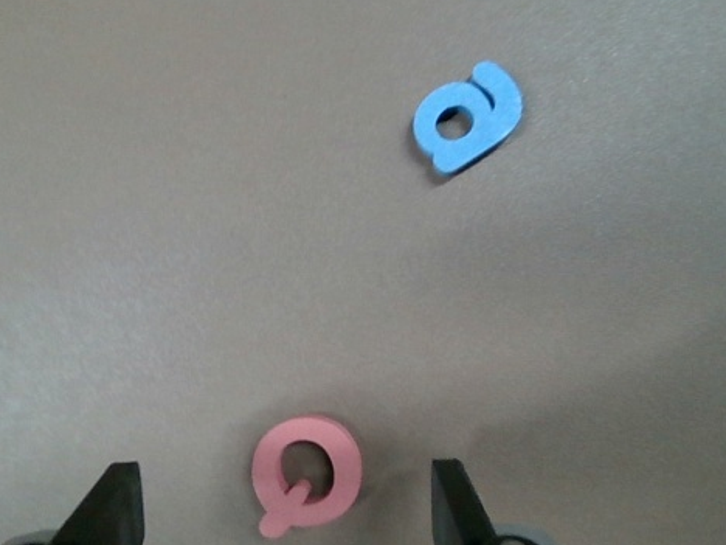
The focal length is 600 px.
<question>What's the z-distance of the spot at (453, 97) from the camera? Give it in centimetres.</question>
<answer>18.4 cm</answer>
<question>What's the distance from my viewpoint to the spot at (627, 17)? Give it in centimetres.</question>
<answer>18.8 cm</answer>
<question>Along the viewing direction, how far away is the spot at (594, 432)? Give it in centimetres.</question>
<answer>18.5 cm</answer>
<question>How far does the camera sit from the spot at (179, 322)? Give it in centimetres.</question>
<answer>19.3 cm</answer>
